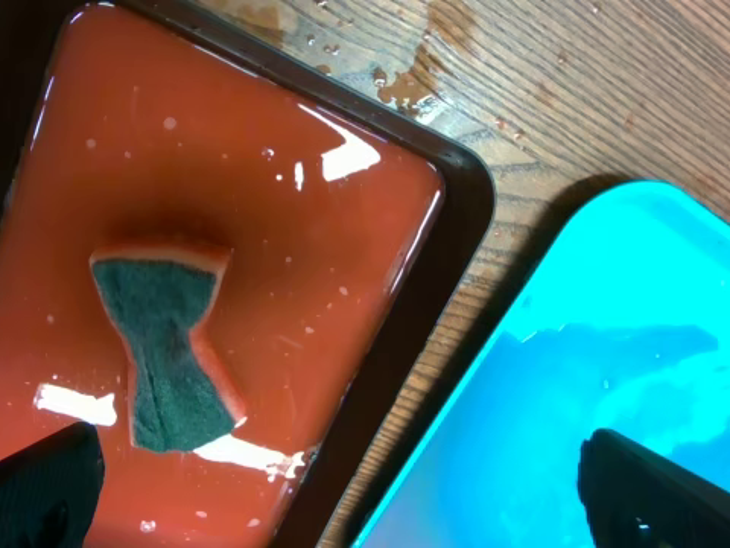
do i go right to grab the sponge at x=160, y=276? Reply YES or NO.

NO

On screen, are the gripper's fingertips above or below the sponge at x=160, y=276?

below

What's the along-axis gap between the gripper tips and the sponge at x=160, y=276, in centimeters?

10.2

